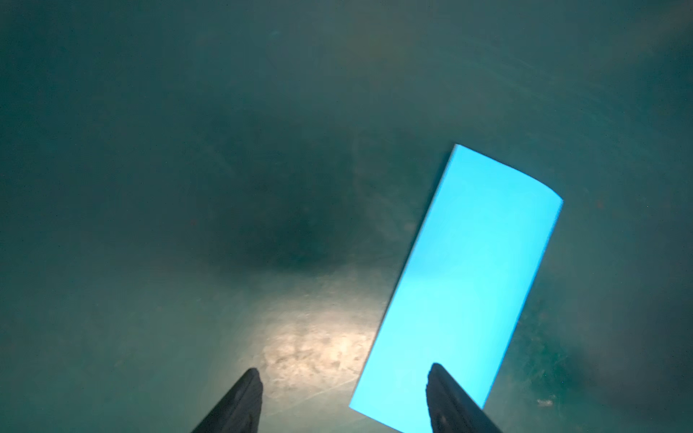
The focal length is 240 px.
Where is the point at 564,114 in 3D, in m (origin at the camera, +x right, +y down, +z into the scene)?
(0.175, -0.085, 0.191)

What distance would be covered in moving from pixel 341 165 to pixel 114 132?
14.0cm

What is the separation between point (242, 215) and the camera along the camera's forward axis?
161 mm

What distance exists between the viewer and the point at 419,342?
18.5cm

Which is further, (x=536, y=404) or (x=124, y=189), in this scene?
(x=536, y=404)

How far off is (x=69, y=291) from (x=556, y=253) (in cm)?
34.9

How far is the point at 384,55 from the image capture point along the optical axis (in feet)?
0.550

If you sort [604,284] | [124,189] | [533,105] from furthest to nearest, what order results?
[604,284], [533,105], [124,189]

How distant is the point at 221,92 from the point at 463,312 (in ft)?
0.740

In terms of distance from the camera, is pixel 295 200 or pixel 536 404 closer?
pixel 295 200

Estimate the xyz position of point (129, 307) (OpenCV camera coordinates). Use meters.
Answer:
(-0.137, 0.046, 0.155)

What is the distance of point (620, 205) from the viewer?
205 millimetres

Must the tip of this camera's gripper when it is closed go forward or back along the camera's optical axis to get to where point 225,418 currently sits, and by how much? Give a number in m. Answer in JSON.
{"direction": "back", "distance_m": 0.027}

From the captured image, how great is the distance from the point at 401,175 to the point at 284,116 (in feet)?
0.292

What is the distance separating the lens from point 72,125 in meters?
0.144

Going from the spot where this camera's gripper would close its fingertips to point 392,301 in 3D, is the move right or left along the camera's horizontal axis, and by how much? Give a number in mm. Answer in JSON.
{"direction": "right", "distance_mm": 38}

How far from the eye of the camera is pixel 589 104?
194 millimetres

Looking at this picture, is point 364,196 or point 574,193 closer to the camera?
point 364,196

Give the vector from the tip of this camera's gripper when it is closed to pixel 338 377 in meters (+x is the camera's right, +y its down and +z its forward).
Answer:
(-0.002, 0.050, 0.084)

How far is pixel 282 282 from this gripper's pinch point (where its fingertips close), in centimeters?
8.5

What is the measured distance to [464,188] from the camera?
18.2 centimetres

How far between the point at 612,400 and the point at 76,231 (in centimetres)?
43.7

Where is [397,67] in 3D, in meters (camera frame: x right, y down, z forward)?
(0.039, -0.107, 0.170)

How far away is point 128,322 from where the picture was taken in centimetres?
15.5

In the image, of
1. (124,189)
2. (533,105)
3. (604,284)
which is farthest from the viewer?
(604,284)

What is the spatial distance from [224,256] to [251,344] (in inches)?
2.37

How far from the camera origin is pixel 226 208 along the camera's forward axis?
0.522 ft
